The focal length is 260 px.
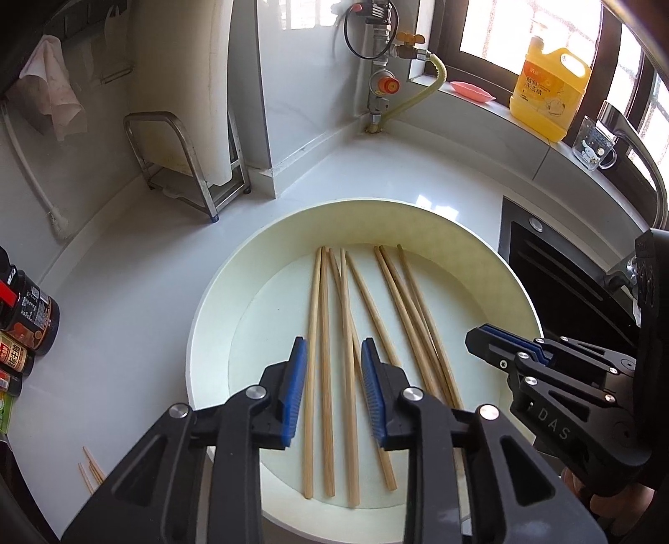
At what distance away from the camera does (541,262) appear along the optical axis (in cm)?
37.8

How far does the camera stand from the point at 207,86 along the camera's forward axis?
17.6cm

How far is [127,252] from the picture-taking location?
11.85 inches

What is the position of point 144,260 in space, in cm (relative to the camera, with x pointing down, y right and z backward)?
(-2.8, -27.1, -29.3)

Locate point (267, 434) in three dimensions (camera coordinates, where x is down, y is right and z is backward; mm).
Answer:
(46, -20, -64)

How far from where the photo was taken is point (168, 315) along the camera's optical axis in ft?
0.829

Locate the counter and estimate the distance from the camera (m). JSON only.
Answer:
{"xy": [126, 293], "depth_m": 0.263}

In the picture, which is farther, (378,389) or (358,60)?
(358,60)

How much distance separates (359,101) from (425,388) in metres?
0.527

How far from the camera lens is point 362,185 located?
383mm

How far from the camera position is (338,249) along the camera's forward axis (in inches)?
10.72

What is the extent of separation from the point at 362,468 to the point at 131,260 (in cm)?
39.3

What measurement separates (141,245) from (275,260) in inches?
9.76

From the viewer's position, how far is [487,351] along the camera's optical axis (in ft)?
0.443

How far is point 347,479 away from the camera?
0.516ft

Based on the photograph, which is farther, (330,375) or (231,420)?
(330,375)

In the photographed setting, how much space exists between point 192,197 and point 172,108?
0.148 metres

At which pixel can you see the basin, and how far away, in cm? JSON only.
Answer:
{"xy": [218, 293], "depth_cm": 18.9}
